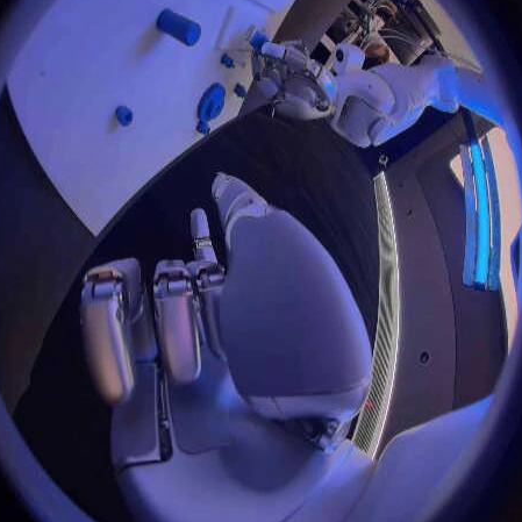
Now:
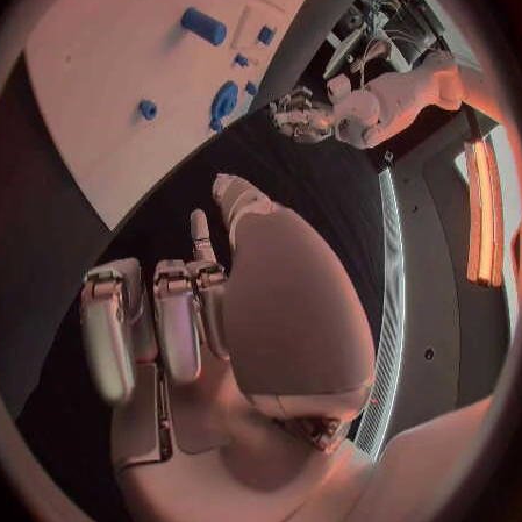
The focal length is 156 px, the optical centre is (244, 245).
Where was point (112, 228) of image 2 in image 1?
[96, 234]
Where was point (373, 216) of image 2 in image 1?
[368, 219]
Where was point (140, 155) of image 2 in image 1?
[121, 161]
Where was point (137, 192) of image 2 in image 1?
[122, 198]
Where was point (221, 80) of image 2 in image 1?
[207, 82]
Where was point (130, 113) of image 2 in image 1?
[108, 120]
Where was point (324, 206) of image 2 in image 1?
[319, 209]
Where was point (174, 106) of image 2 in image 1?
[156, 110]
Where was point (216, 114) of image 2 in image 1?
[203, 117]
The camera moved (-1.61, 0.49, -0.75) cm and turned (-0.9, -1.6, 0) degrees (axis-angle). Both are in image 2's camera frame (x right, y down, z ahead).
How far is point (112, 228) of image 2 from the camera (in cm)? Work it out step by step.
In image 1: (96, 234)
Lens distortion: too large to triangulate
Depth by eye ≈ 18.4 cm
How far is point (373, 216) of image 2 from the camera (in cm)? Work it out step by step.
In image 1: (368, 219)
Lens distortion: too large to triangulate
Depth by eye ≈ 142.8 cm
